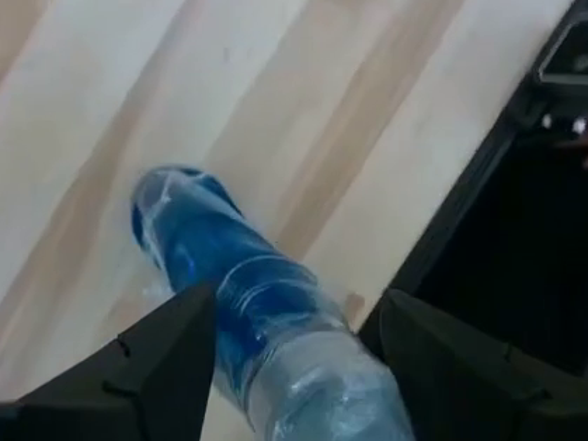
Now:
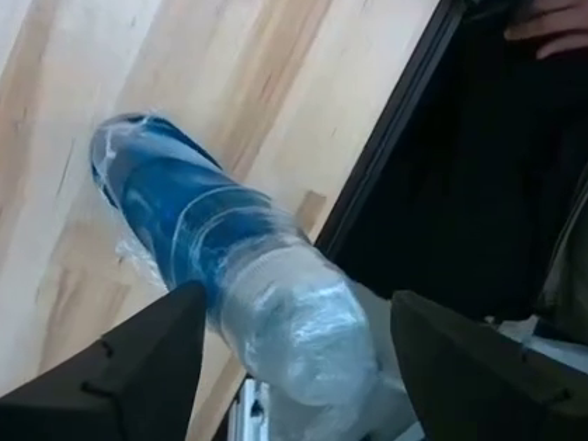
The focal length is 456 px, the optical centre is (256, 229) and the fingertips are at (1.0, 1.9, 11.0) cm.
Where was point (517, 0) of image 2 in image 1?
[569, 135]
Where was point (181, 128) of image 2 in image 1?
[230, 194]
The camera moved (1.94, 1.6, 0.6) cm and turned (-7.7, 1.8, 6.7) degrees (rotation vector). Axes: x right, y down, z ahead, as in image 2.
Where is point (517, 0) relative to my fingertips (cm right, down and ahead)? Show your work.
Match in image 1: (569, 135)
Lens distortion: small
With the camera's turn undone = (569, 135) rotated by (7.7, -1.8, -6.7) degrees = (544, 35)
Parallax in y = 35 - 0 = 35 px
Pixels from centre = 35 - 229 = -194 px
Depth = (focal length · move down - pixels from centre · move ahead) / parallax = (456 · 1.6 - (-194) · 0.6) / 35 = (729.6 - (-116.4)) / 35 = 846 / 35 = 24.2 cm
Right of the camera ≈ 14.0 cm
Down from the camera ≈ -12.3 cm
Offset = (right, down, depth) - fingertips = (14.0, -12.3, 24.2) - (1.0, 1.9, 11.0) = (13.0, -14.2, 13.2) cm
Between the fingers? no
